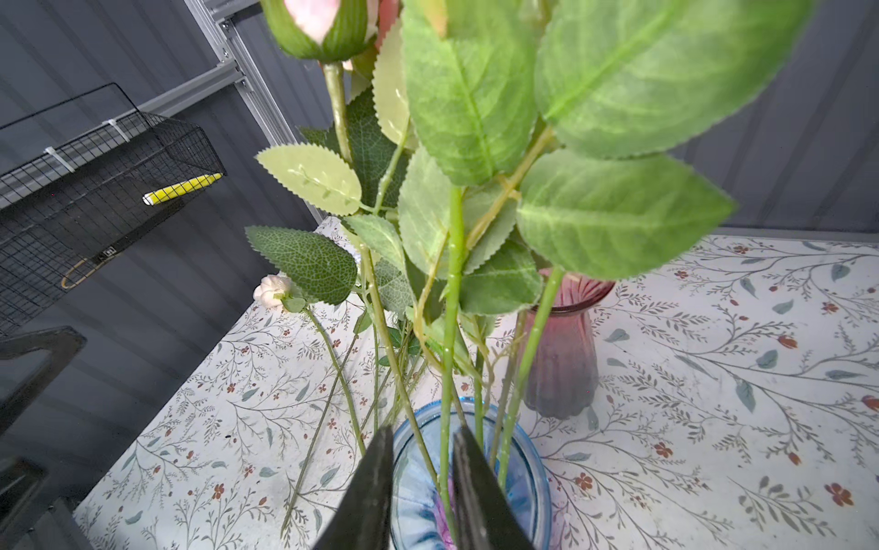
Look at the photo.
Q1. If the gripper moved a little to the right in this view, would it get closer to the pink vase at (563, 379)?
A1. yes

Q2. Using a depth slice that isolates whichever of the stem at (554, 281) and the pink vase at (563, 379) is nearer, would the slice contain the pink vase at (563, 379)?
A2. no

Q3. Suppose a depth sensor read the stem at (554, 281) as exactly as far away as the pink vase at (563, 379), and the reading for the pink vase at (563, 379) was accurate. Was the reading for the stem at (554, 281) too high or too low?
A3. too high

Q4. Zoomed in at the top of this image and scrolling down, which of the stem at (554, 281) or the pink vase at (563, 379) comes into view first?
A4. the stem

